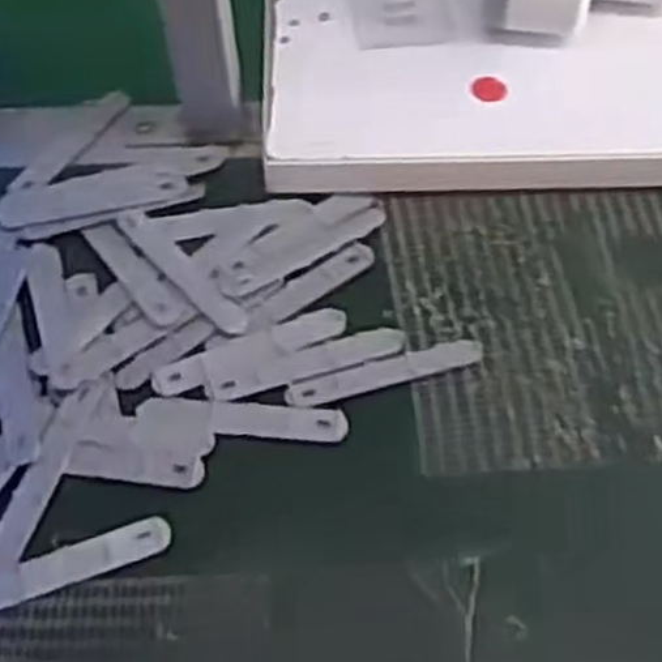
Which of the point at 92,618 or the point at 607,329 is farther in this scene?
the point at 607,329

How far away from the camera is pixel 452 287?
0.52 metres

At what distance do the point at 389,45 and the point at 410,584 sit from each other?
29.8 centimetres

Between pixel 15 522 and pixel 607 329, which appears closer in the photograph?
pixel 15 522

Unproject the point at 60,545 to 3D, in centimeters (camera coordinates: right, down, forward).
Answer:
(-11.5, 9.1, 45.0)

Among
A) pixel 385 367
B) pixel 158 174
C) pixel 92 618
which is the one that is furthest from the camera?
pixel 158 174

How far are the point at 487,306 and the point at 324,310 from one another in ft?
0.27

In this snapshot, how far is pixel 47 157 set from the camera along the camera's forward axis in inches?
22.47

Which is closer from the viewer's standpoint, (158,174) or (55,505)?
(55,505)

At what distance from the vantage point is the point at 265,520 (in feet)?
1.50

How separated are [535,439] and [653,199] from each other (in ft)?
0.53

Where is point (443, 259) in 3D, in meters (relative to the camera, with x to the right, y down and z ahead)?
(0.058, -0.037, 0.530)

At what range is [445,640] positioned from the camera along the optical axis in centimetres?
42.7

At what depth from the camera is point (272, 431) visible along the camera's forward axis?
474 mm

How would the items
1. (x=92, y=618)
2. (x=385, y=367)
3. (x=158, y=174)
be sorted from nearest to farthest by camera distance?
1. (x=92, y=618)
2. (x=385, y=367)
3. (x=158, y=174)

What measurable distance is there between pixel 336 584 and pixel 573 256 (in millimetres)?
210

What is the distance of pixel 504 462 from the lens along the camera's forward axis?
18.50 inches

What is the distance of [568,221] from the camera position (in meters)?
0.54

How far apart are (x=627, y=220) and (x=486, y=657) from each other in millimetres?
244

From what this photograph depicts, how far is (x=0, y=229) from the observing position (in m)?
0.54

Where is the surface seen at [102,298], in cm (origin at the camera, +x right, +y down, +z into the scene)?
(-11.2, -1.6, 51.5)

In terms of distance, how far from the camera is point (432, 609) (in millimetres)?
435

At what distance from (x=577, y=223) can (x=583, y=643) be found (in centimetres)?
21.9
